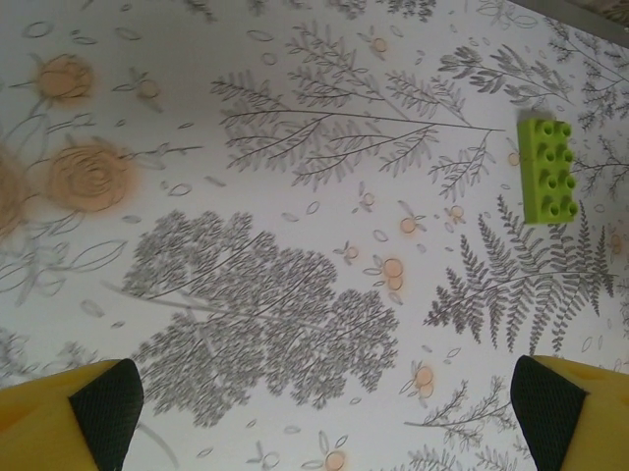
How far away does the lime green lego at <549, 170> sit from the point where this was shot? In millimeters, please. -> 230 mm.
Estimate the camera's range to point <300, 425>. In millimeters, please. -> 175 mm.
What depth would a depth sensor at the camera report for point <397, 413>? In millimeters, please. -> 194 mm.
